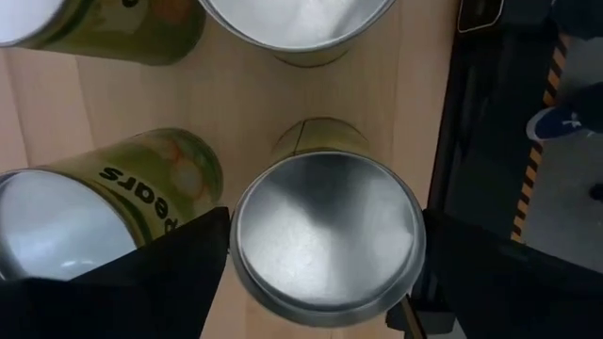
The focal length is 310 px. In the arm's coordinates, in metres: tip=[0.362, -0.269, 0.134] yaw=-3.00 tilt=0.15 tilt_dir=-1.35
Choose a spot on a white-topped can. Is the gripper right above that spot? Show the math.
White-topped can: pixel (324, 234)
Spot straight below the gripper: (331, 225)
Gap right in the image ≈ -0.003 m
Gap up in the image ≈ -0.002 m
Image right, in the arm's axes = (cos(yaw), sin(yaw)) = (cos(-3.00), sin(-3.00)) = (-0.990, -0.141)
Image up, in the arm's axes = (-sin(yaw), cos(yaw)) = (0.141, -0.990)
Move = gap right · image right + gap up · image up = -0.003 · (-0.990, -0.141) + (-0.002) · (0.141, -0.990) = (0.003, 0.002) m
New position = tip + move = (0.362, -0.269) + (0.003, 0.002) = (0.365, -0.267) m
Distance to move = √(0.003² + 0.002²) = 0.004 m
Lined up (within 0.02 m)? 0.004 < 0.02, so yes
